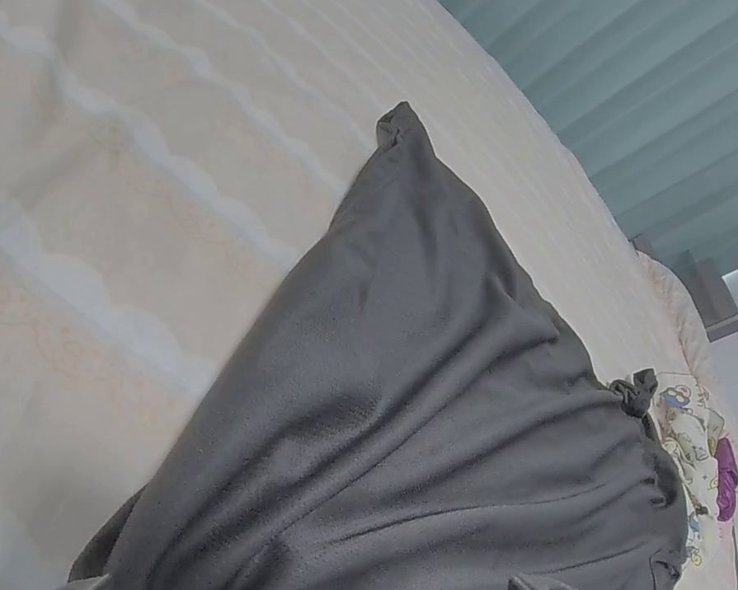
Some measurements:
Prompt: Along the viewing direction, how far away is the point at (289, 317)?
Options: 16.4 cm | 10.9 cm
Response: 16.4 cm

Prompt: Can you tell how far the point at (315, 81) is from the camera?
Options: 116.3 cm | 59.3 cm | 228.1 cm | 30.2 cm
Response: 30.2 cm

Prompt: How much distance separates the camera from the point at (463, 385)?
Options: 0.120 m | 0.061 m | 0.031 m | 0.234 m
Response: 0.234 m

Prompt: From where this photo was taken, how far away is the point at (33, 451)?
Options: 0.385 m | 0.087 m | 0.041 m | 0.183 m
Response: 0.087 m

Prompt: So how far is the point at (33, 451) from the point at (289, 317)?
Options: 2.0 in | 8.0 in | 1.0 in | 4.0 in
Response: 4.0 in

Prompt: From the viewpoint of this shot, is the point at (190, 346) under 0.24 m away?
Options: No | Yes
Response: Yes

